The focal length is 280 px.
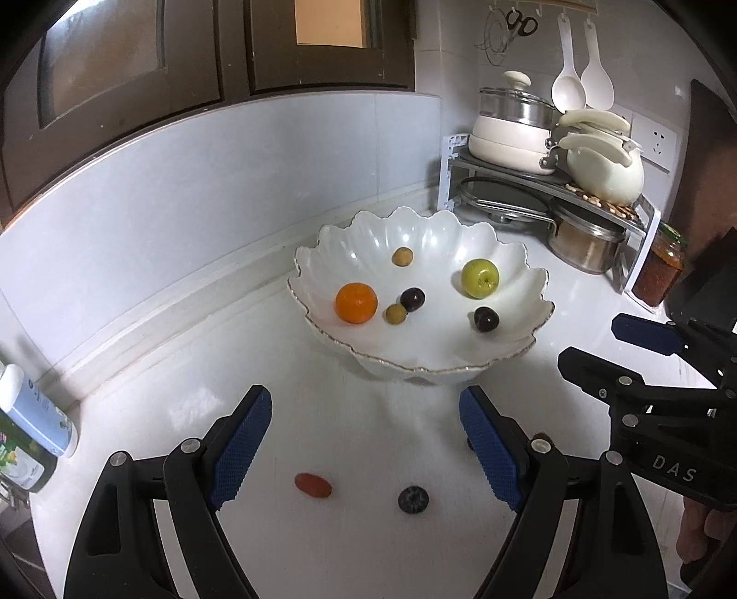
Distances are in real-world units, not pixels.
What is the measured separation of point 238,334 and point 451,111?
0.587 metres

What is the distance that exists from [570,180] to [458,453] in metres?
0.485

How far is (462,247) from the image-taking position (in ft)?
1.237

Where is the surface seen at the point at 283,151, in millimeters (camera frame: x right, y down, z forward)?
(-107, -208, 313)

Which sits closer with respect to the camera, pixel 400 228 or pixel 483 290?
pixel 483 290

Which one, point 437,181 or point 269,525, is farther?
point 437,181

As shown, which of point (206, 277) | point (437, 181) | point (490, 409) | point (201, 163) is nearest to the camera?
point (490, 409)

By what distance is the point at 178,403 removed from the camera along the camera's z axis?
0.788 feet

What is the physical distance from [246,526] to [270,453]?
7.0 cm

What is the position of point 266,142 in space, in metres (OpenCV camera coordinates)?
(-0.123, -0.212, 0.291)

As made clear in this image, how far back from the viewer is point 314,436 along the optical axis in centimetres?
22.2

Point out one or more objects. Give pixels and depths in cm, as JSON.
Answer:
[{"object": "green apple", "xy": [480, 278], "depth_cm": 30.6}, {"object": "dark blueberry", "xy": [413, 499], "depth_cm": 16.8}, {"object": "red oval fruit", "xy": [313, 485], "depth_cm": 17.9}, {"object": "white scalloped bowl", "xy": [414, 341], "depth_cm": 28.9}]

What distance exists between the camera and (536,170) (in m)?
0.364

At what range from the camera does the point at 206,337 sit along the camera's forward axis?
310mm

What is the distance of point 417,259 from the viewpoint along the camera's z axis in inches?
15.29

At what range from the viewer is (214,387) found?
25.8 centimetres

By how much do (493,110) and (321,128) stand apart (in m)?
0.292

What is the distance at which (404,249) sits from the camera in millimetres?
373
